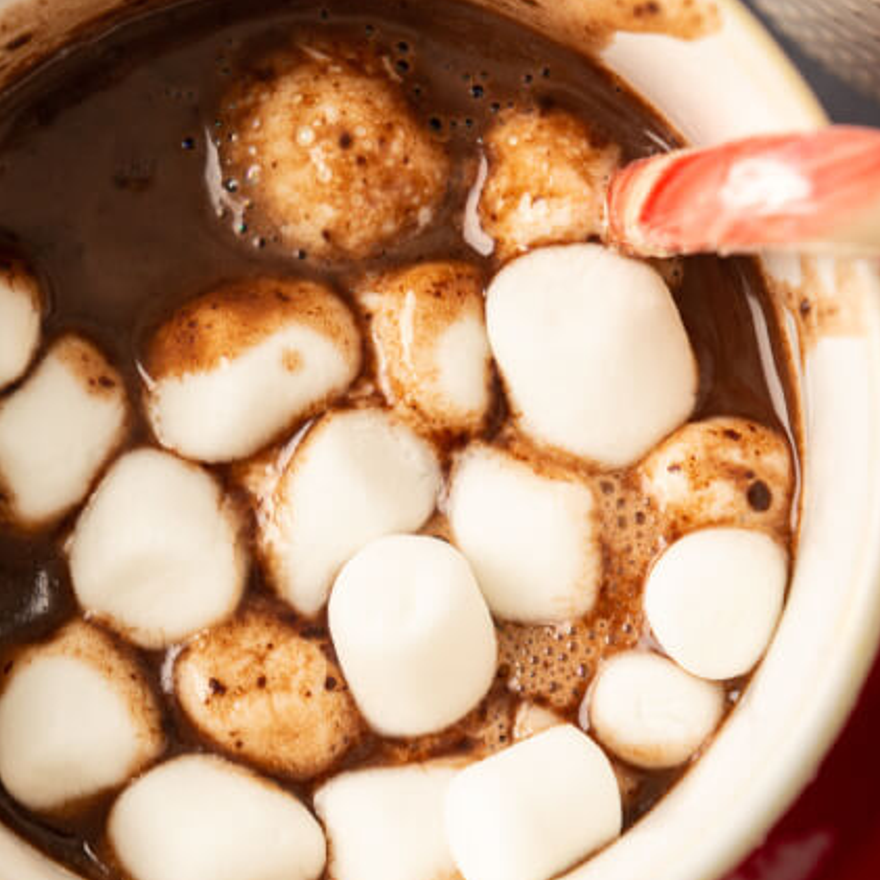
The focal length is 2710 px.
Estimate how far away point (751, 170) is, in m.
0.195
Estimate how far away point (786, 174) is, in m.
0.192
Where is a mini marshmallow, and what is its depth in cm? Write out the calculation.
Position in the image: (329, 153)
Opposite edges: (224, 103), (437, 205)
Apparent size = √((437 - 224)² + (205 - 103)²) = 236 px
Physical size ≈ 1.9 cm
Distance = focal length · physical size / apparent size = 2710 · 1.9 / 236 = 21.8 cm
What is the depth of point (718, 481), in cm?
21.9
